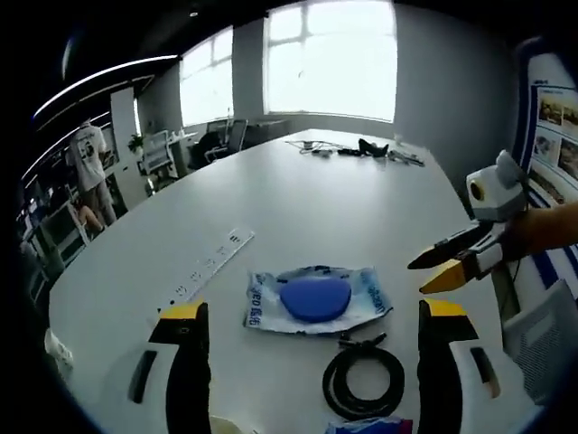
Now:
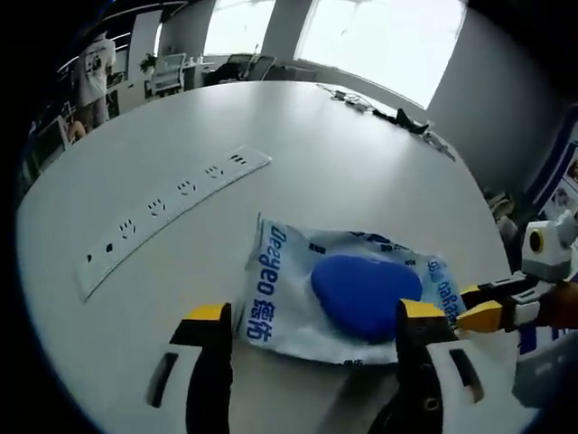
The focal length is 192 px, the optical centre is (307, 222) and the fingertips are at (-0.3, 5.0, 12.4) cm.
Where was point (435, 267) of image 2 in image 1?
[366, 275]
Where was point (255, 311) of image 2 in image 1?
[252, 313]
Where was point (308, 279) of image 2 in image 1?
[278, 297]
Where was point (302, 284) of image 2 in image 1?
[275, 300]
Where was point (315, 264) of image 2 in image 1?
[281, 289]
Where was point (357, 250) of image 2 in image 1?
[307, 277]
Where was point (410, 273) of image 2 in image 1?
[343, 283]
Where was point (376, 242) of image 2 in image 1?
[320, 270]
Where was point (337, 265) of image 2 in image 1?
[294, 287]
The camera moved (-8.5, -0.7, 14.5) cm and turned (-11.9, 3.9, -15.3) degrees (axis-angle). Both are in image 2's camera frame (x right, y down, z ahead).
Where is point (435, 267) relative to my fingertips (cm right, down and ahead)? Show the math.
Match in image 1: (366, 275)
Lens distortion: too large to triangulate
Depth ≈ 17.9 cm
Right of the camera ≈ 14.7 cm
Down from the camera ≈ 5.1 cm
From the fingertips = (right, down, depth) − fingertips = (14.7, 5.1, 17.9) − (-0.3, 5.0, 12.4) = (15.0, 0.1, 5.5) cm
Between the fingers? no
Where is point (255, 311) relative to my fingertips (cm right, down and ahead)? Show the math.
Match in image 1: (252, 313)
Lens distortion: too large to triangulate
Depth ≈ 11.1 cm
Right of the camera ≈ -3.3 cm
Down from the camera ≈ 5.7 cm
From the fingertips = (right, down, depth) − fingertips = (-3.3, 5.7, 11.1) − (-0.3, 5.0, 12.4) = (-3.0, 0.7, -1.3) cm
Between the fingers? maybe
